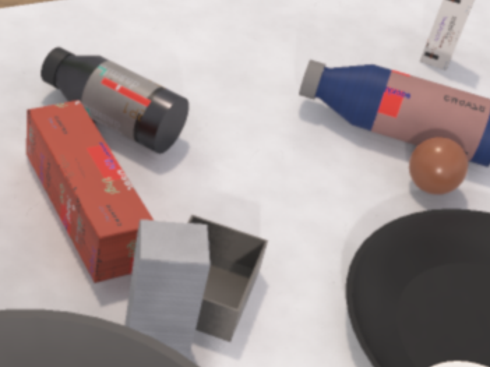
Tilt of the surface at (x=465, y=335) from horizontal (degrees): 0
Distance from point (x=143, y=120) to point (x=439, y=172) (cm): 21.8
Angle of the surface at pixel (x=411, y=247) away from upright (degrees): 66
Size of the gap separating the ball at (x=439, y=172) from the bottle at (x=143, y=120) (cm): 17.0
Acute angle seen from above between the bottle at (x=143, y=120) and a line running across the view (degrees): 30
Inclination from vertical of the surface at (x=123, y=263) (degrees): 0
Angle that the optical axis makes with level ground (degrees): 40
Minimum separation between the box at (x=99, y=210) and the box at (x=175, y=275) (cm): 4.0
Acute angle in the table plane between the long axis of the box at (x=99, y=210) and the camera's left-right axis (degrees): 61
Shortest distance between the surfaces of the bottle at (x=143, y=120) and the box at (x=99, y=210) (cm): 1.9
